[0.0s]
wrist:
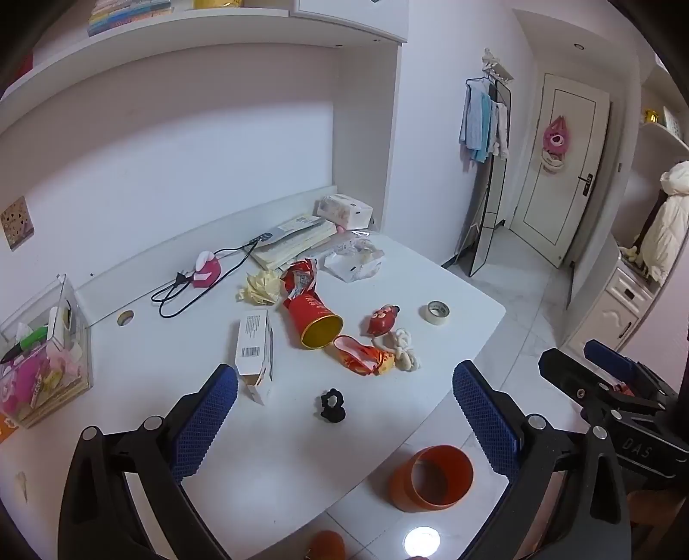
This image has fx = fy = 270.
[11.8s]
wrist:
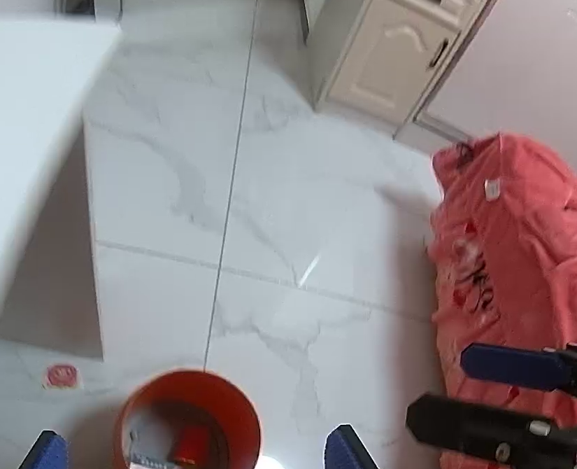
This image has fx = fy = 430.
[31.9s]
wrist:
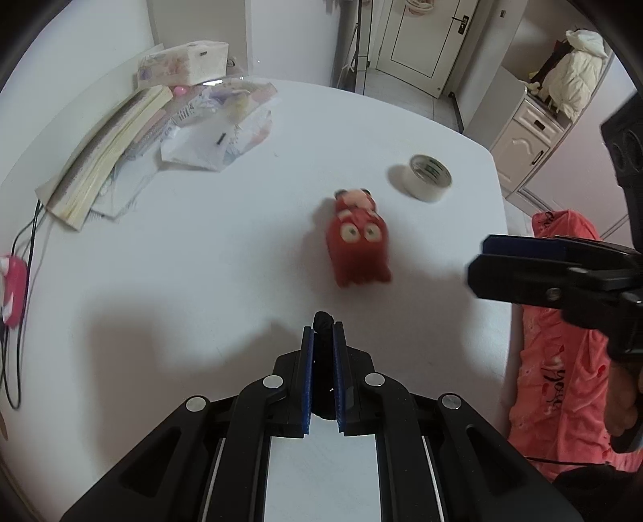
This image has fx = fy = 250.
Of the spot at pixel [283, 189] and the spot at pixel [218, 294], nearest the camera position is the spot at pixel [218, 294].
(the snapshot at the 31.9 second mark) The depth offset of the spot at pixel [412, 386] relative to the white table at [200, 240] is -2.8 cm.
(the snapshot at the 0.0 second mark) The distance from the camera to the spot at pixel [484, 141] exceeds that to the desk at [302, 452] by 81.7 cm.
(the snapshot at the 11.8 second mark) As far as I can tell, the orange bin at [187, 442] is 72.7 cm from the camera.
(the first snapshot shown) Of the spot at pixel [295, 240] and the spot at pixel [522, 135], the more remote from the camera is the spot at pixel [522, 135].
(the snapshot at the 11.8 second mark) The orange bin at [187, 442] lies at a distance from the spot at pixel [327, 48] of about 143.9 cm.
